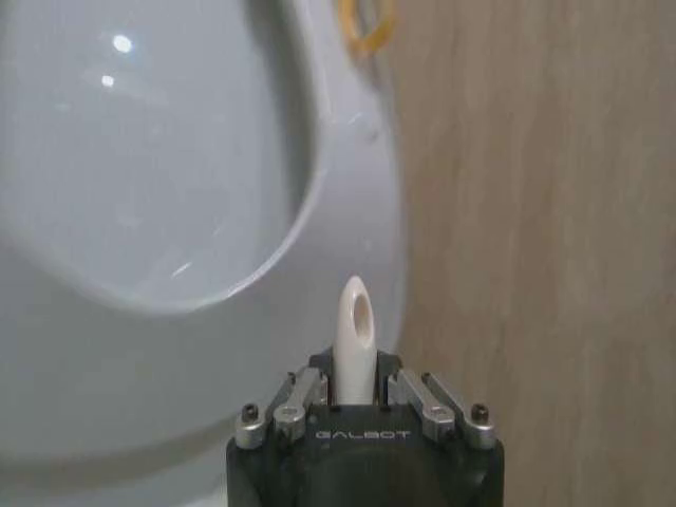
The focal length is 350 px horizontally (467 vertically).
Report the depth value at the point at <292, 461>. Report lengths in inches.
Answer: 4.4
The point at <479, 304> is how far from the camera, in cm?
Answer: 55.2
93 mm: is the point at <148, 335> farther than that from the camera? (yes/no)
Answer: yes
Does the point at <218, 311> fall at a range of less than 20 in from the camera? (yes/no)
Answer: yes
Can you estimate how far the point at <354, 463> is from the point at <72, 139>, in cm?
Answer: 22.3
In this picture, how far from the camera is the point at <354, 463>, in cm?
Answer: 10.7
